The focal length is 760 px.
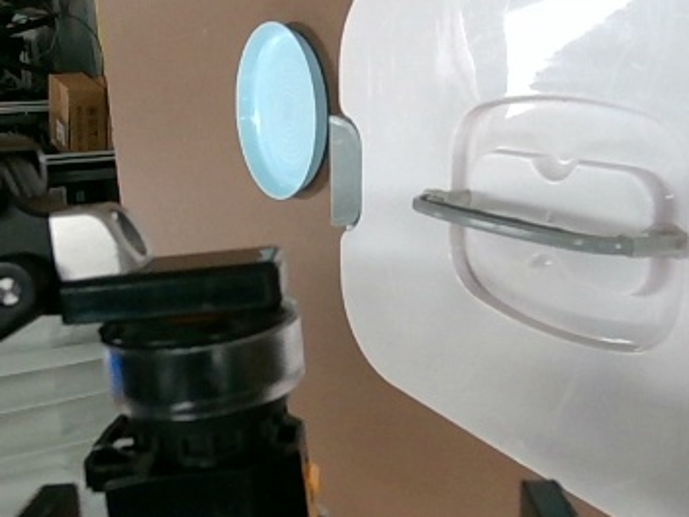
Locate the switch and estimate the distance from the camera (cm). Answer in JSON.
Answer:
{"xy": [208, 500], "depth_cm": 13.7}

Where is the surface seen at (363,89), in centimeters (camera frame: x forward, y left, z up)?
(41.4, -1.0, 9.4)

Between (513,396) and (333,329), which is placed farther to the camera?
(333,329)

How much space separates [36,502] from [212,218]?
0.918 meters

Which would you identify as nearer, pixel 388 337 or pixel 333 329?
pixel 388 337

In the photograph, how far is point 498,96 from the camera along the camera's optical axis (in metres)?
0.330

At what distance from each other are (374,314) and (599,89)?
19.7cm

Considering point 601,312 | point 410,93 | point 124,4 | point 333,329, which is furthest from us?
point 124,4

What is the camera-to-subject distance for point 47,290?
5.82 inches

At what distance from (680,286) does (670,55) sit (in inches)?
3.18

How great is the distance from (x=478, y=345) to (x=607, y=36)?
0.158 m

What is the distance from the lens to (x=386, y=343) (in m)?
0.431

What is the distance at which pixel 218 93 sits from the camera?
96.6 centimetres

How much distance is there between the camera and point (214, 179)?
101.9 centimetres

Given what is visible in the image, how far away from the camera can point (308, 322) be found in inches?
33.05

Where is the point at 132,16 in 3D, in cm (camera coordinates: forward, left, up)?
(122.3, 34.8, 39.7)

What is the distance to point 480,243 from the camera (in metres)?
0.356

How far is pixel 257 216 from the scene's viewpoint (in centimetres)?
91.8
